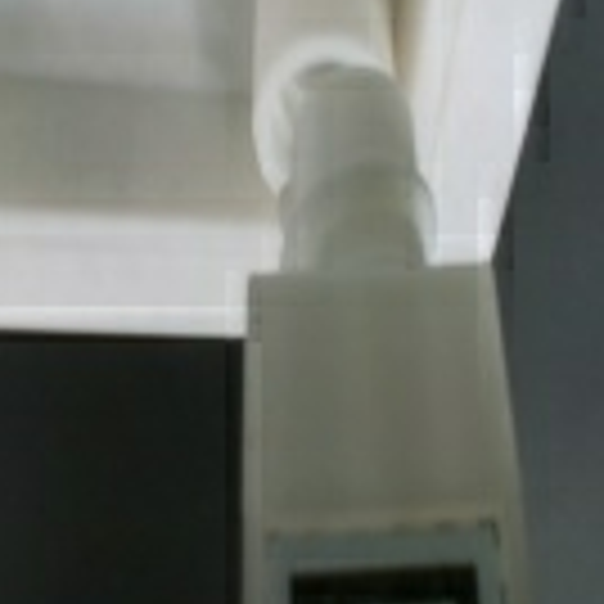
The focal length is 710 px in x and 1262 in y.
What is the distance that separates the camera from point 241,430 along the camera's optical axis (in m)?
0.275

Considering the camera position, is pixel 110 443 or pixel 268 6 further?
pixel 110 443

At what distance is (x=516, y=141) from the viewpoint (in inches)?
6.48

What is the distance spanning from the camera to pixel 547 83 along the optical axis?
0.642 feet

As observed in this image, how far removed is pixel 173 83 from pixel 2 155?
0.138ft

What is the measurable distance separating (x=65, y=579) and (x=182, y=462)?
0.266 feet

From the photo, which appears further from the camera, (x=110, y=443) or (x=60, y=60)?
(x=110, y=443)

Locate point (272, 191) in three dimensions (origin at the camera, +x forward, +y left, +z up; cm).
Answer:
(17.9, 0.7, 1.6)

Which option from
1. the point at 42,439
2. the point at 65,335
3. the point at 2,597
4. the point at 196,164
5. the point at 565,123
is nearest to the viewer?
the point at 196,164

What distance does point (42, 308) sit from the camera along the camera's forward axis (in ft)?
0.616

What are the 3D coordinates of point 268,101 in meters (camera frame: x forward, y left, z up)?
(0.155, 0.007, 0.025)

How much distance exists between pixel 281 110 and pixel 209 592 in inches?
8.39

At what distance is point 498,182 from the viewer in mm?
171

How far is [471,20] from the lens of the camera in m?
0.148

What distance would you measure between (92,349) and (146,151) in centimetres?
8.1

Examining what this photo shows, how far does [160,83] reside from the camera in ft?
0.616

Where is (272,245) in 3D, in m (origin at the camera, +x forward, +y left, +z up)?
(0.180, 0.007, 0.008)

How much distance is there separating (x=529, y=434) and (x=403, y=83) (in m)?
0.148

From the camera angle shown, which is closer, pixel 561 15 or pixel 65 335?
pixel 561 15

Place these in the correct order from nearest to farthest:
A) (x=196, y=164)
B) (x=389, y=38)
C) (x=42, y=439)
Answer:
(x=389, y=38)
(x=196, y=164)
(x=42, y=439)

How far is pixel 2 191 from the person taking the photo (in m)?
0.174

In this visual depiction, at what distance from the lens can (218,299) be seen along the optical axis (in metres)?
0.188

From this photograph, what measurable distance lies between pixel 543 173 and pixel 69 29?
13.5cm
